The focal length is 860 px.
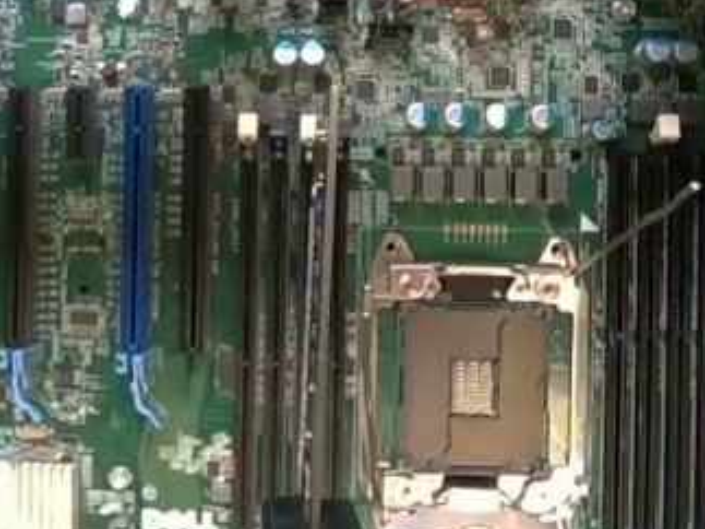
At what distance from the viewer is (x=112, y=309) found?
296 mm

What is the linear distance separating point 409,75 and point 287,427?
0.422 ft

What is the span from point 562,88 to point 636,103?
0.96 inches

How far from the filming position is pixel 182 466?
0.301m

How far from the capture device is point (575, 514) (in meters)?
0.310

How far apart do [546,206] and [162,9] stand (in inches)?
5.89

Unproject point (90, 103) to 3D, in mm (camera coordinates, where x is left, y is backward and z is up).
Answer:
(90, -283, 55)

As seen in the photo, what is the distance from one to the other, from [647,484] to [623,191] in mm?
99

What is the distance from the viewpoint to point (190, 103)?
0.940 ft

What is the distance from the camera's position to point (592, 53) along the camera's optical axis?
0.994ft

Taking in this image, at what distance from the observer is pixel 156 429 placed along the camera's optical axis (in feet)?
0.983

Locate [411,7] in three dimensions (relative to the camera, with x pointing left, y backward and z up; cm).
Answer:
(-2.0, -29.5, 8.8)

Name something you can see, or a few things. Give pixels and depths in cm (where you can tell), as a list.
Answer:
- ram (321, 322)
- CPU socket (472, 377): 30.5 cm

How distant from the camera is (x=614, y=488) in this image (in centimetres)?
30.8

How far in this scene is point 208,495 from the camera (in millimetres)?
303

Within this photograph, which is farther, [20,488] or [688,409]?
[688,409]
